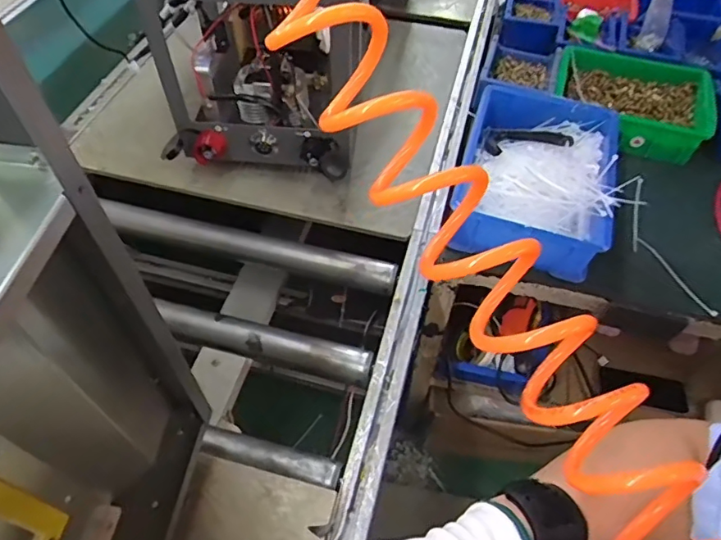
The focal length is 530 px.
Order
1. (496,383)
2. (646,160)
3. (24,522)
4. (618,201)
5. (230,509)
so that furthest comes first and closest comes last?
(496,383)
(646,160)
(618,201)
(230,509)
(24,522)

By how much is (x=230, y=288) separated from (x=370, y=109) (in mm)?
848

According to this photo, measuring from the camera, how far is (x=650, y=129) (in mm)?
793

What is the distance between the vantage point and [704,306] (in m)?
0.704

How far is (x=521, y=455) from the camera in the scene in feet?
3.986

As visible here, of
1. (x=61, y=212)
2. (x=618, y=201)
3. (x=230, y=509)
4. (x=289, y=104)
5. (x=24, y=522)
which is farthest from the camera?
(x=289, y=104)

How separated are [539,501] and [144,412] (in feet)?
1.290

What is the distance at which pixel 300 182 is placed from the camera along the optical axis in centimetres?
84.8

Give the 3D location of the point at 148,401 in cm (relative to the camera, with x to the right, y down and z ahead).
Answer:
(-21.3, 13.1, 52.8)

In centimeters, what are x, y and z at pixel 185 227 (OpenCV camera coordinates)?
(-27.3, -6.7, 82.5)

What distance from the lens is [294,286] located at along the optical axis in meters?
1.066

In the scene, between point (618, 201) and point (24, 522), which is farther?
point (618, 201)

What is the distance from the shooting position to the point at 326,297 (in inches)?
40.14

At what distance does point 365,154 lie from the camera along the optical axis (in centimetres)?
88.6

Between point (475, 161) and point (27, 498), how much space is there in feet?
2.196

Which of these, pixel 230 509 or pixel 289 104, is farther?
pixel 289 104

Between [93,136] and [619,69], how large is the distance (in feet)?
2.955

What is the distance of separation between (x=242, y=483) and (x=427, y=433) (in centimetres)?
85.3

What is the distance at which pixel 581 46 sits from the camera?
2.993ft

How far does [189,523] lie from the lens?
21.99 inches

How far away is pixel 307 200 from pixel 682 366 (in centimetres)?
77.9

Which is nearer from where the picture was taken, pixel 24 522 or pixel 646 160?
pixel 24 522

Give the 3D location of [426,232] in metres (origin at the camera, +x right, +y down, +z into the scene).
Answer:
(0.098, -0.057, 0.795)
